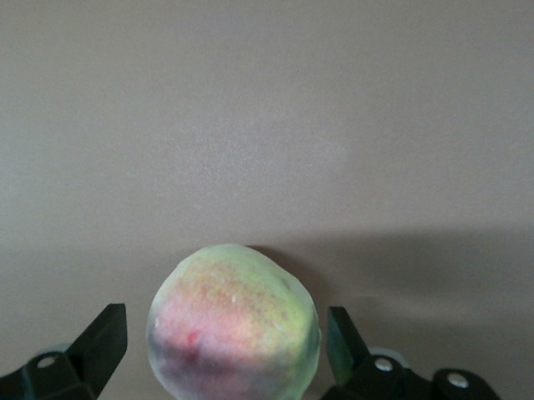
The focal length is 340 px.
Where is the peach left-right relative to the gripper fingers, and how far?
Right by 0.4 cm
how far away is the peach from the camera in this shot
About 12.6 cm
